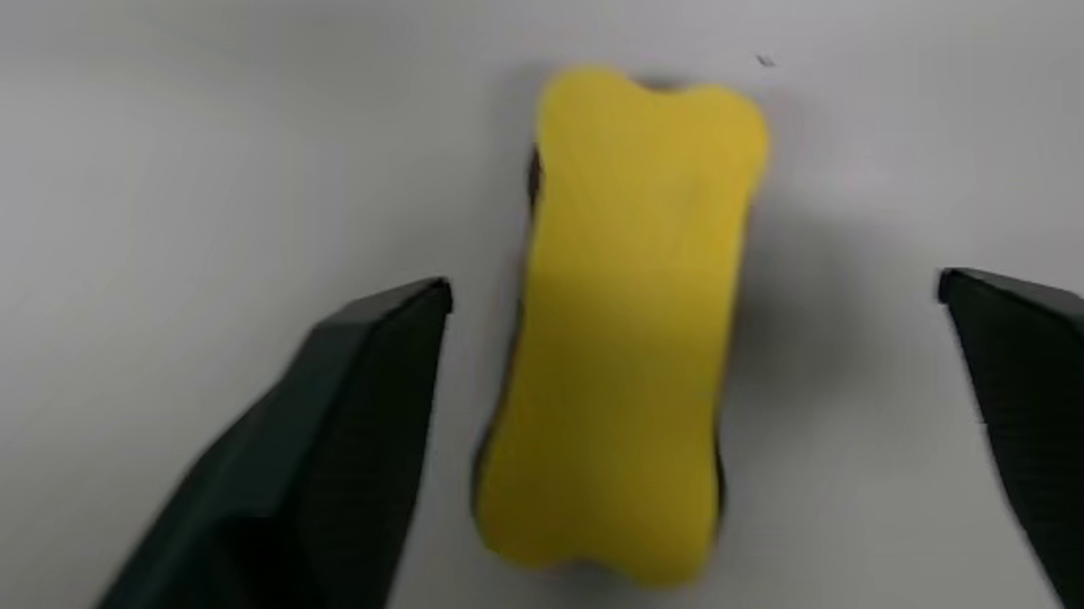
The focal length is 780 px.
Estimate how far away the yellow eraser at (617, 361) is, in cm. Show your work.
True size ≈ 6.6 cm
Opposite edges: (588, 559), (657, 92)
Apparent size = √((657 − 588)² + (559 − 92)²) = 472 px
Depth = focal length × true size / apparent size = 780 × 6.6 / 472 = 10.9 cm
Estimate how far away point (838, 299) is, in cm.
12.6
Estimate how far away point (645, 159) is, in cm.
11.0
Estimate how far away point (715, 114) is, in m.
0.112
